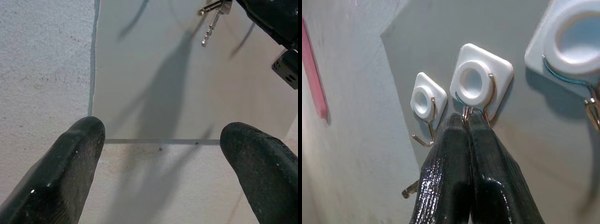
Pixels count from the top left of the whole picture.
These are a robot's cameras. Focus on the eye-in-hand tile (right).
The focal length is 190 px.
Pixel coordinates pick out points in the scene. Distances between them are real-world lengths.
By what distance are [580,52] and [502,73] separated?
40mm

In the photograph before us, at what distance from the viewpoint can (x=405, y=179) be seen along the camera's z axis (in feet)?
0.787

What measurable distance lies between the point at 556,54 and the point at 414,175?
0.193 meters

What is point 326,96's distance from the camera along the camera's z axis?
494mm

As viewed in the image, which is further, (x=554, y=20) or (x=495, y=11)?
(x=495, y=11)

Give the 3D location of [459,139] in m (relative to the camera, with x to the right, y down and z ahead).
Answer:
(0.003, 0.011, 0.070)

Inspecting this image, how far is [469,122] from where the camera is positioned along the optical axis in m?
0.091

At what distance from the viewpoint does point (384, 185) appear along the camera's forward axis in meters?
0.297

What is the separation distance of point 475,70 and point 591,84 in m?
0.060

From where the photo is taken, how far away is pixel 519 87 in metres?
0.106

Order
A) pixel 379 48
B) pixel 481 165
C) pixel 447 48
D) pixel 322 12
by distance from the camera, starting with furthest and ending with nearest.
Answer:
pixel 322 12, pixel 379 48, pixel 447 48, pixel 481 165

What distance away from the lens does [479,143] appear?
7.0cm

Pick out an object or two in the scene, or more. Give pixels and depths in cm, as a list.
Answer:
- end hook (424, 103): 16.8 cm

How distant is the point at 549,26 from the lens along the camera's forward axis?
8.0cm

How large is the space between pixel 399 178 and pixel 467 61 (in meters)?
0.197

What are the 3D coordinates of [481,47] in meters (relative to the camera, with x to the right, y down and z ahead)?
(0.019, -0.038, 0.117)

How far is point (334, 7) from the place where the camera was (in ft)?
1.037

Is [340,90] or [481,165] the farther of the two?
[340,90]
